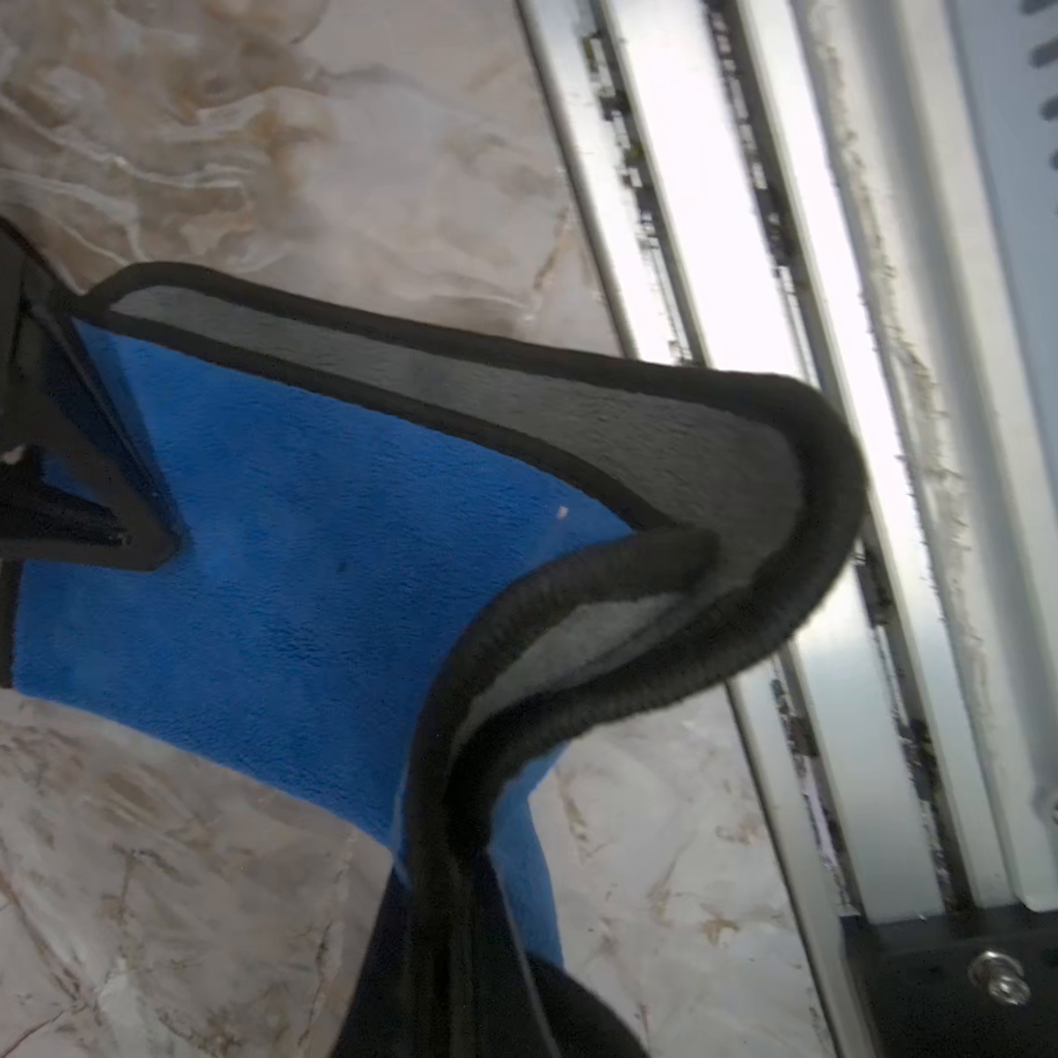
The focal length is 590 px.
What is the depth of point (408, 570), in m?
0.185
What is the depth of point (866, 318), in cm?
15.9
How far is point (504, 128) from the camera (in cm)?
16.9
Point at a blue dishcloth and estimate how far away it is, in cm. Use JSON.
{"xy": [359, 523], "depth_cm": 18.7}
